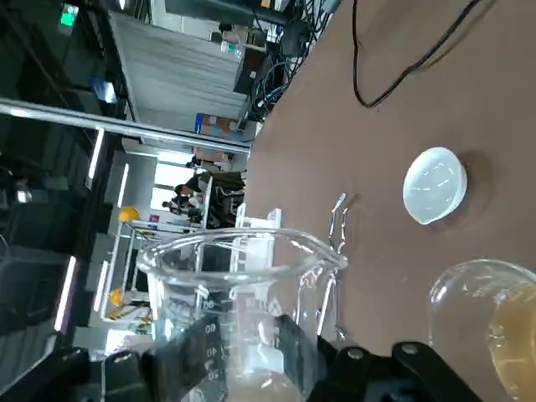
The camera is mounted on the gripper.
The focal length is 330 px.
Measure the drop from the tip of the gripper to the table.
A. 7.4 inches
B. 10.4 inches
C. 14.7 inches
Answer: A. 7.4 inches
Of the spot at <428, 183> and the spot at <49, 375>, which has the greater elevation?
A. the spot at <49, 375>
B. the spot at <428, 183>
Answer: A. the spot at <49, 375>
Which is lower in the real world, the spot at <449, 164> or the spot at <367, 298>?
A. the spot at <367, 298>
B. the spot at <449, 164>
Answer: A. the spot at <367, 298>
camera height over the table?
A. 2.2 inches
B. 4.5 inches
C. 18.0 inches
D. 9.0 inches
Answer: D. 9.0 inches
